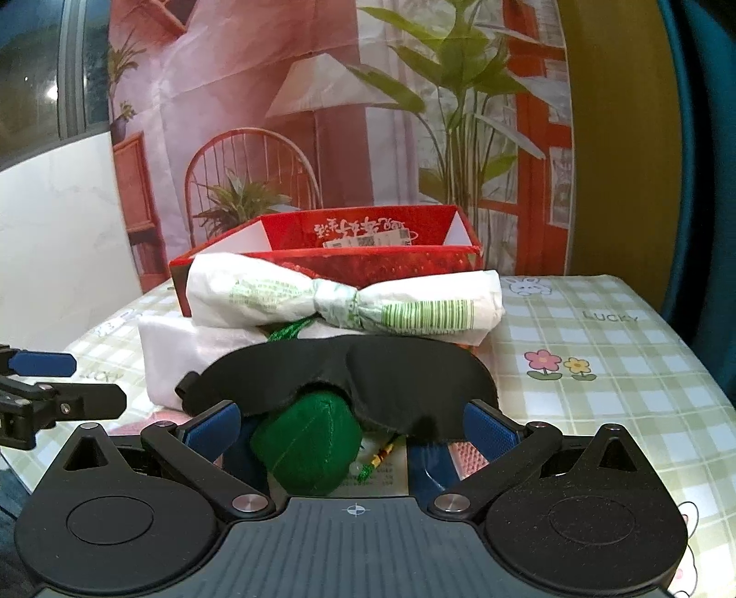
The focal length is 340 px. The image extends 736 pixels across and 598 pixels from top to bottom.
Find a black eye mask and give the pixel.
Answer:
(349, 382)

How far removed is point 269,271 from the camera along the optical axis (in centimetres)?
26.3

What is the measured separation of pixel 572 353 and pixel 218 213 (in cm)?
82.5

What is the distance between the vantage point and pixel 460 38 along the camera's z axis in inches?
17.59

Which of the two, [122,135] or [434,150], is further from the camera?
[122,135]

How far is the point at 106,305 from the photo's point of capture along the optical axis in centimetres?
106.1

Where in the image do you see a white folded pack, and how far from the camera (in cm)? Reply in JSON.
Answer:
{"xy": [170, 350], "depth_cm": 26.0}

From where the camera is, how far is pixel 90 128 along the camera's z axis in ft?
3.037

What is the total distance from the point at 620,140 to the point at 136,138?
122.4cm

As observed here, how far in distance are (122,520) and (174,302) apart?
2.030 feet

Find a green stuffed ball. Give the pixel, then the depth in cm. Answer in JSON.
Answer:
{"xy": [308, 446], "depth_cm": 16.8}

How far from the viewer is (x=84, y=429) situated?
70 mm

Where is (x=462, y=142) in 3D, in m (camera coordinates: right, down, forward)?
(0.203, -0.326, 0.548)

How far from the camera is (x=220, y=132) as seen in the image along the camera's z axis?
700 millimetres

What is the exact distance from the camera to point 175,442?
0.075 meters

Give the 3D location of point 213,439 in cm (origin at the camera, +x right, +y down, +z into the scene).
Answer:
(-4.4, 3.8, 10.0)

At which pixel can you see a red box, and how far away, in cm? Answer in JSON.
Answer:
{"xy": [405, 265], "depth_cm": 27.4}

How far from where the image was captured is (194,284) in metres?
0.248

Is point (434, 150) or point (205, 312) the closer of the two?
point (205, 312)

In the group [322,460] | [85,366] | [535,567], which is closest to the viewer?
[535,567]

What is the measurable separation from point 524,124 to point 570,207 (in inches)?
6.93
